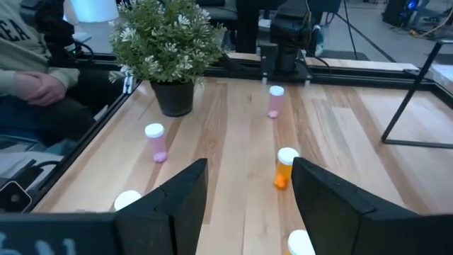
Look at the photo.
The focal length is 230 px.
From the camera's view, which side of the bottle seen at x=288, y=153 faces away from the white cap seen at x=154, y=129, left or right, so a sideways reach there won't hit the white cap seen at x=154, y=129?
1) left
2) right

2

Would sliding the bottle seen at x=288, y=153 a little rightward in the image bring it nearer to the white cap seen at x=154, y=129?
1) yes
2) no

2

